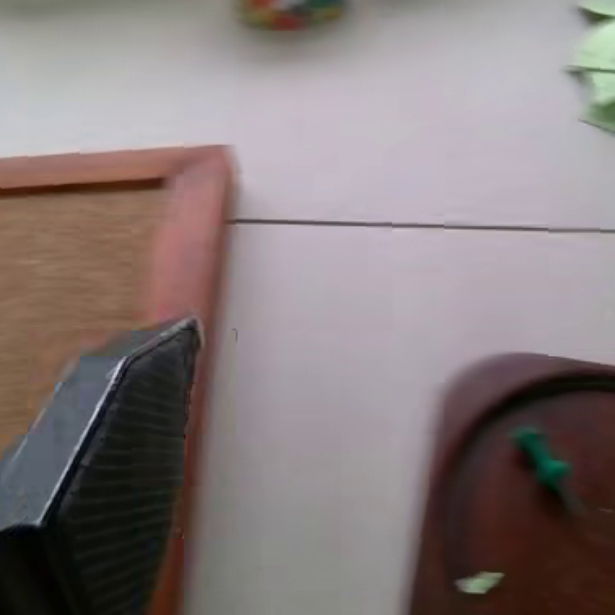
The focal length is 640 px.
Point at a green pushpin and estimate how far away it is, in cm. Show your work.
Pixel: (552, 471)
Edges: (517, 429), (574, 498)
Size in the image = √((574 - 517)² + (498 - 429)²) = 89 px
Physical size ≈ 1.9 cm
Distance = focal length × physical size / size in the image = 640 × 1.9 / 89 = 13.7 cm
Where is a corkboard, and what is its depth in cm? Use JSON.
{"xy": [17, 279], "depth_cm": 19.0}
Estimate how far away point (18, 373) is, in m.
0.168
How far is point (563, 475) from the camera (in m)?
0.137
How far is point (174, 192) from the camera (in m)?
0.208
